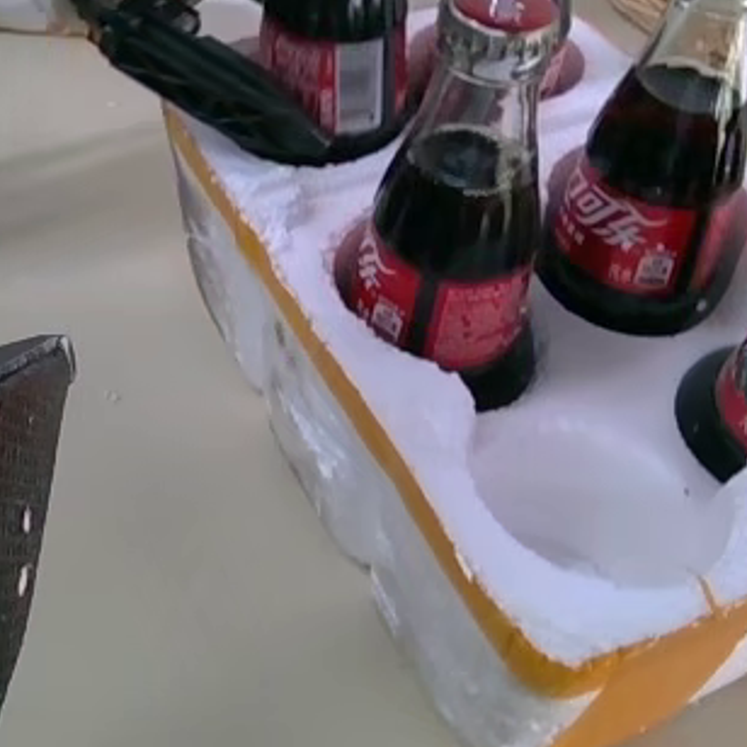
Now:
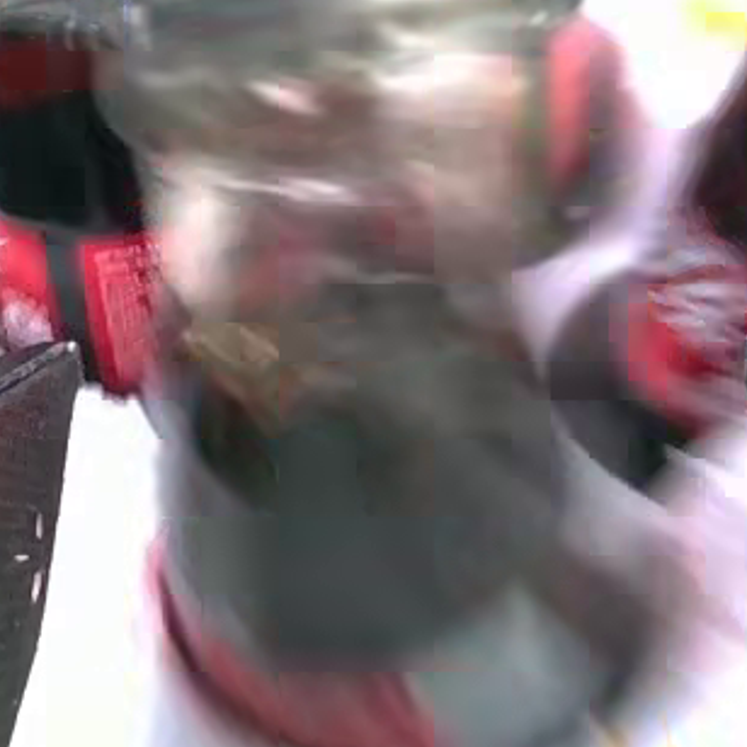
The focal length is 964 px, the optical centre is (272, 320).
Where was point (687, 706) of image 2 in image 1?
[723, 578]
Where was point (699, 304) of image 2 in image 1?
out of view
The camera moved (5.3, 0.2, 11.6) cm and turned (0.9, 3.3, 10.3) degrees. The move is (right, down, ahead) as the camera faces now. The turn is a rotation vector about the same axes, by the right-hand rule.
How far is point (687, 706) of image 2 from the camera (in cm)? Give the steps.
Match in image 1: (723, 578)
Lens distortion: small
Corrected for the turn = (723, 578) rotated by (-0.9, -3.3, -10.3) degrees = (698, 509)
Parallax in y = 509 - 706 = -197 px
Pixels from centre = 509 - 320 = 189 px
Depth = (focal length * move down - pixels from centre * move ahead) / parallax = (964 * 0.2 - 189 * 11.6) / (-197) = (192.8 - 2192.4) / (-197) = -1999.6 / (-197) = 10.2 cm
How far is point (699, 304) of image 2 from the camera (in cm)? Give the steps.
Match in image 1: out of view, so can't triangulate
Depth by eye: about 14.3 cm
